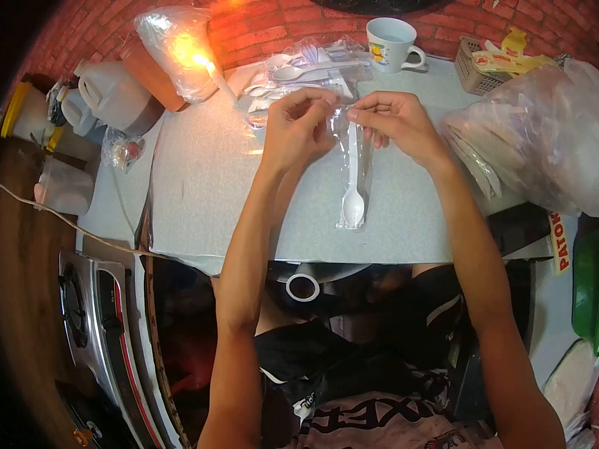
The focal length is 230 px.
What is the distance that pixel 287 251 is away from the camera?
0.354m

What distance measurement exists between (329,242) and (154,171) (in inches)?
16.63

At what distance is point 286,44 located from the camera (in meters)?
0.379

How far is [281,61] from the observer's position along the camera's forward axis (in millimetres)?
350

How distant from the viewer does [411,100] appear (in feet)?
0.778

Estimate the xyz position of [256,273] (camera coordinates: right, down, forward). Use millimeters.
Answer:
(-64, 71, 326)

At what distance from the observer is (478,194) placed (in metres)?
0.290

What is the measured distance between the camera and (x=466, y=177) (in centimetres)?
29.7

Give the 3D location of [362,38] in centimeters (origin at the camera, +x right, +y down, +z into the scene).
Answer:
(11.1, -38.3, 34.1)

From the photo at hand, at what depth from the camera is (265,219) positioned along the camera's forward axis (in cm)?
31.9

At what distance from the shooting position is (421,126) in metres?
0.231

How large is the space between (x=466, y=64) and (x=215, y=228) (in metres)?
0.571

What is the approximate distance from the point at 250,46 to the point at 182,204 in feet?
1.184

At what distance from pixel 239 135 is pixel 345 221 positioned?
0.846 ft

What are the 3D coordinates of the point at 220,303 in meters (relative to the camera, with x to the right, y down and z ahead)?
(-0.122, 0.117, 0.321)

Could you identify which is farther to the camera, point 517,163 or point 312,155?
point 312,155

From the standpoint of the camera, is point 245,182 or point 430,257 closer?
point 430,257

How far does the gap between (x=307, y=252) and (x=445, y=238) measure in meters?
0.216

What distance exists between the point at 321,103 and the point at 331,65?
14.4cm

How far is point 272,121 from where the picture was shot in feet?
0.925
